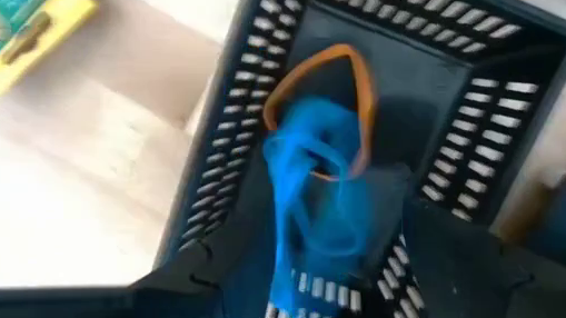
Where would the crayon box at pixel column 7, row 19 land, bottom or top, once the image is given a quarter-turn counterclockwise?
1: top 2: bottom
2
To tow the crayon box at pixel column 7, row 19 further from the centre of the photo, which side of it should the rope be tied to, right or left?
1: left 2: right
1
